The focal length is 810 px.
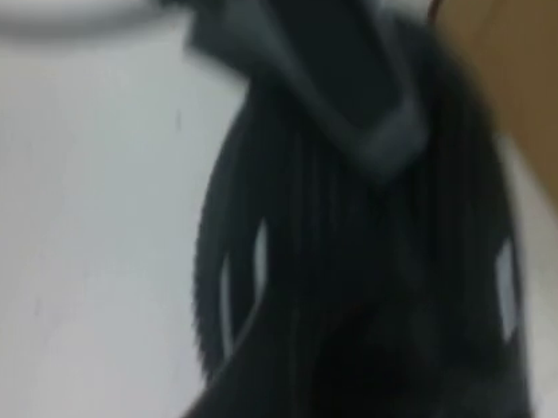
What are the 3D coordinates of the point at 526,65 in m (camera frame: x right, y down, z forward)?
(0.135, -0.079, 0.450)

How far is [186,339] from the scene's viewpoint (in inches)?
17.06

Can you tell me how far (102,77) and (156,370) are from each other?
0.569ft

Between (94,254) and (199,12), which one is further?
(94,254)

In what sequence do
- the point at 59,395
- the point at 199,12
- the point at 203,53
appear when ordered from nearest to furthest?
1. the point at 199,12
2. the point at 203,53
3. the point at 59,395

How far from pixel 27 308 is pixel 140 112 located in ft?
0.421

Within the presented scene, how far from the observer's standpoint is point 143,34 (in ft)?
1.585

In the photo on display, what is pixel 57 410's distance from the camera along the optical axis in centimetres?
41.3

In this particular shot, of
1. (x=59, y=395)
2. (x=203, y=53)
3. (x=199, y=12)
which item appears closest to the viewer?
(x=199, y=12)

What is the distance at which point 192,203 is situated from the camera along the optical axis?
0.457 metres

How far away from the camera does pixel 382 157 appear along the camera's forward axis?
0.816 feet

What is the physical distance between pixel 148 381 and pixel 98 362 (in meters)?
0.028

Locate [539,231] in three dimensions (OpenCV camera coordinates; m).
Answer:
(0.152, 0.013, 0.484)

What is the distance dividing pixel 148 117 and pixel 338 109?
0.806 ft

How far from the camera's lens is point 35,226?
0.439m

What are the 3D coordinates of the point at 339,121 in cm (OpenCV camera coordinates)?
(1.8, -2.6, 24.4)

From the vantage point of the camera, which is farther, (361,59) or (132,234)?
(132,234)

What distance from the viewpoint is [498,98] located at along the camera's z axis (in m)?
0.487

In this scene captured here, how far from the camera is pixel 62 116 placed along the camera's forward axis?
0.460m

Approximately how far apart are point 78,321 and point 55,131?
4.36 inches

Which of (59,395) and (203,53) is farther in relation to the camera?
(59,395)

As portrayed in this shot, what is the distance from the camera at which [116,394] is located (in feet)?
1.376

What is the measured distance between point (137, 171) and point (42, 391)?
0.129m
